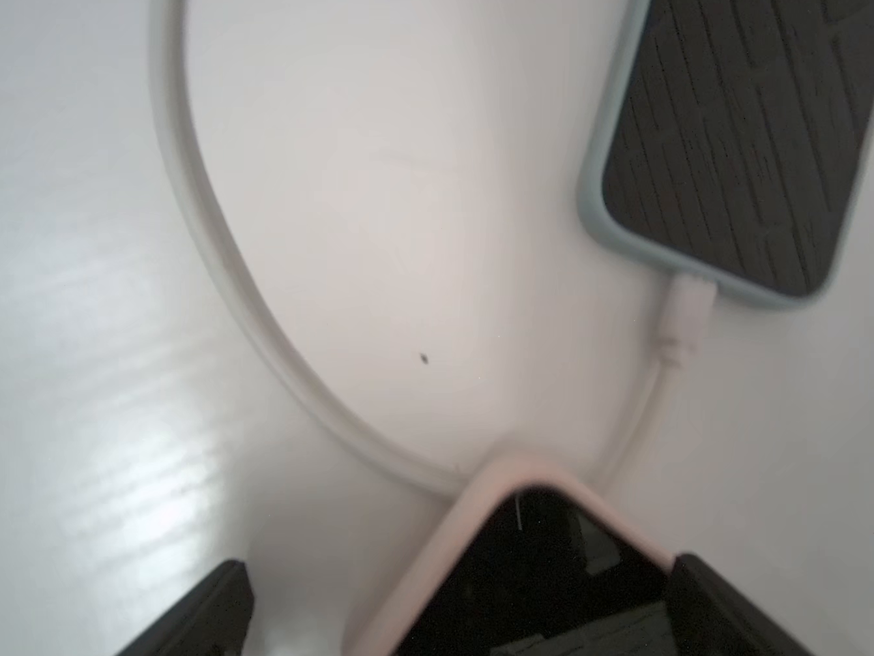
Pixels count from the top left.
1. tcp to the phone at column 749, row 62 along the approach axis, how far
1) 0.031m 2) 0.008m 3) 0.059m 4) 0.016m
3
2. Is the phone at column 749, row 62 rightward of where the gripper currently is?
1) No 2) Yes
2
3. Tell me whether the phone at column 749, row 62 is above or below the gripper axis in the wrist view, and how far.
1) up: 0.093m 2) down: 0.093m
1
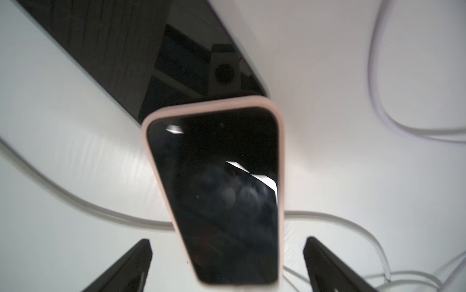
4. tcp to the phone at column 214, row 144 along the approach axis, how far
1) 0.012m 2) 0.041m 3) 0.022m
3
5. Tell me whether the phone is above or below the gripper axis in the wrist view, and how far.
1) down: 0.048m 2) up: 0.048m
2
